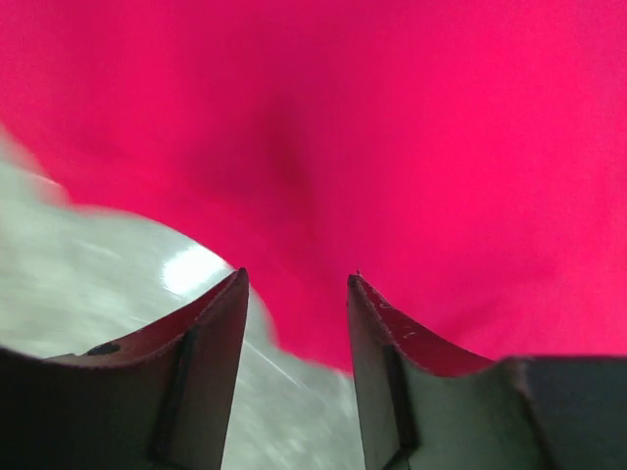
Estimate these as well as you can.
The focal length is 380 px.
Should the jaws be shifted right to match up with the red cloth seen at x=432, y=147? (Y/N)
Y
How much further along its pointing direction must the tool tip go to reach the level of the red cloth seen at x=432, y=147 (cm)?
9.0 cm
